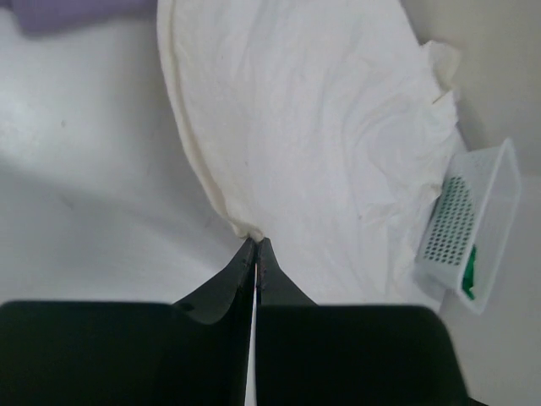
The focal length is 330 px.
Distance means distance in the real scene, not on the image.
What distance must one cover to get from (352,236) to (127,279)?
1.123ft

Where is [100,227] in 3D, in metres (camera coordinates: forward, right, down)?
(0.269, -0.139, 0.017)

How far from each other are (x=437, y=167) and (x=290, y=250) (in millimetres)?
458

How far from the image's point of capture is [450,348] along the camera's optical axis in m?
0.032

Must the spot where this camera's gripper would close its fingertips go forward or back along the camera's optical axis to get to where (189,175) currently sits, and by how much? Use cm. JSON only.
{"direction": "forward", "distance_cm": 16.6}

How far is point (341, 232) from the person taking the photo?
49.7 centimetres

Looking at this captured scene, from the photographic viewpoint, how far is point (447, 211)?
700 millimetres

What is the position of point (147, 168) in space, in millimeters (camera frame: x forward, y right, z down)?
(287, -107, -32)

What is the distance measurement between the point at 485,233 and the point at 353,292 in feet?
1.680

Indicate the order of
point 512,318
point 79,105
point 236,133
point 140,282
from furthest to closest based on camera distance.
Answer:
point 512,318, point 236,133, point 140,282, point 79,105

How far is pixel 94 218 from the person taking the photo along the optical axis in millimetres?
265

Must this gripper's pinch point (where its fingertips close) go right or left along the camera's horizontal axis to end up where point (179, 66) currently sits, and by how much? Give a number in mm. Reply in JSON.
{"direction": "left", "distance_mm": 67}

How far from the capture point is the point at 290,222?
41.4 cm

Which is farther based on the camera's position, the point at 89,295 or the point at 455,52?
the point at 455,52

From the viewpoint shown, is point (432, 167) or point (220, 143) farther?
point (432, 167)

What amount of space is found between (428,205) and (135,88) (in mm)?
629

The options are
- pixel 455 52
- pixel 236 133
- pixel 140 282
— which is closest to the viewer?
pixel 140 282

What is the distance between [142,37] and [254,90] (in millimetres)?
116

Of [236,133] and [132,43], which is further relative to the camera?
[236,133]

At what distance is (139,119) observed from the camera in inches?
10.83

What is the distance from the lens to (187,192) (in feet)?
1.038

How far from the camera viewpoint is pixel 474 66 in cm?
59.4

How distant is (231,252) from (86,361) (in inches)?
13.29

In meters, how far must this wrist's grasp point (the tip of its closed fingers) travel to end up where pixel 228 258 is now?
0.223

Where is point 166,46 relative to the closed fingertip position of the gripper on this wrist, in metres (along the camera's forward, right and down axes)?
(0.097, -0.071, -0.136)

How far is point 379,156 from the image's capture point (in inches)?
21.12

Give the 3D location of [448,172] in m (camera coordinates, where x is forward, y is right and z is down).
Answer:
(0.742, 0.400, -0.075)
